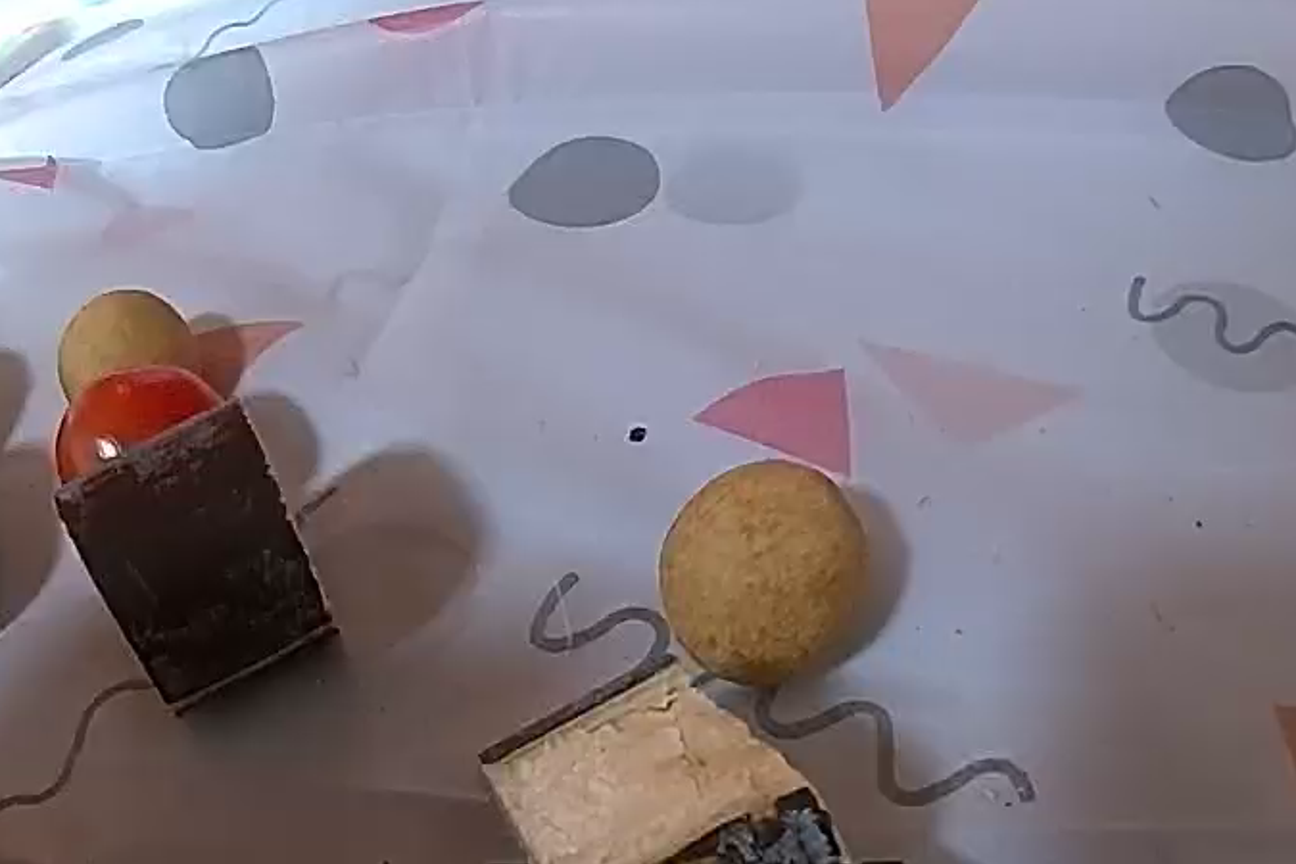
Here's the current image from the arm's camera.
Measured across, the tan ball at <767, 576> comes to 1 in.
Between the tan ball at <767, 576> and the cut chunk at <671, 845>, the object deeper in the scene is the tan ball.
